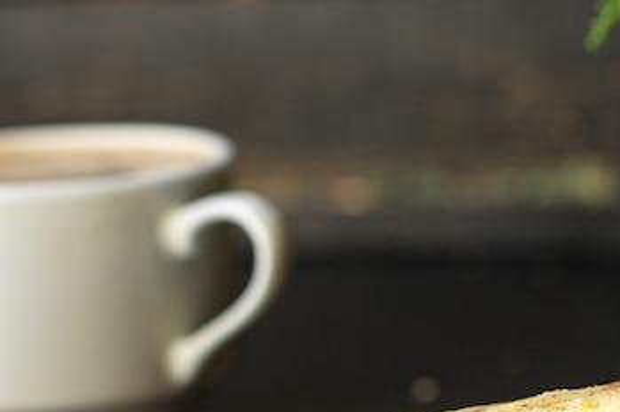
I'm curious how long the cup handle is.
44 mm
need width of the cup handle
28 mm
